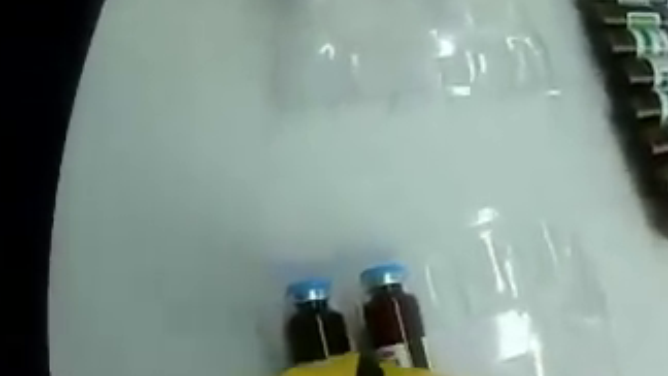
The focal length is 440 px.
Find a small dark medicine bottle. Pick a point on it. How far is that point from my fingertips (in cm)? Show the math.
Where the fingertips would meet: at (422, 326), depth: about 12.8 cm
Small dark medicine bottle: at (392, 317), depth: about 11.7 cm
Ahead = object depth - fingertip depth = 11.7 - 12.8 = -1.1 cm
Right of the fingertips: about -0.9 cm
Down from the fingertips: about -0.8 cm
Distance = sqrt(ahead^2 + right^2 + down^2) = sqrt((-1.1)^2 + (-0.9)^2 + (-0.8)^2) = 1.6 cm
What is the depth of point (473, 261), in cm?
15.7
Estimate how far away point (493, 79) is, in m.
0.19
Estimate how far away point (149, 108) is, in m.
0.18
